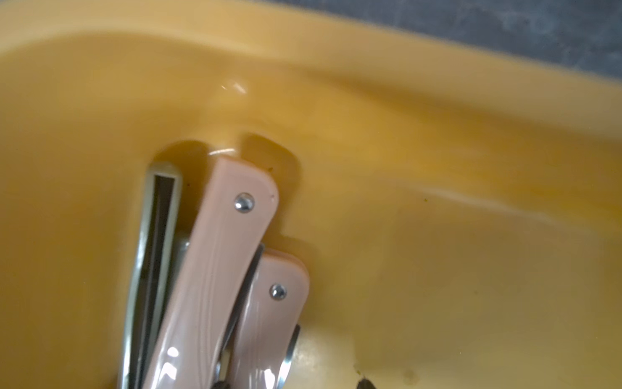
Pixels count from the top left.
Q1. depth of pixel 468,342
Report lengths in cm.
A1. around 10.9 cm

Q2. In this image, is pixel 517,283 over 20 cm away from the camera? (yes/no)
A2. no

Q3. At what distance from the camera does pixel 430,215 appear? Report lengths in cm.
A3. around 10.4 cm

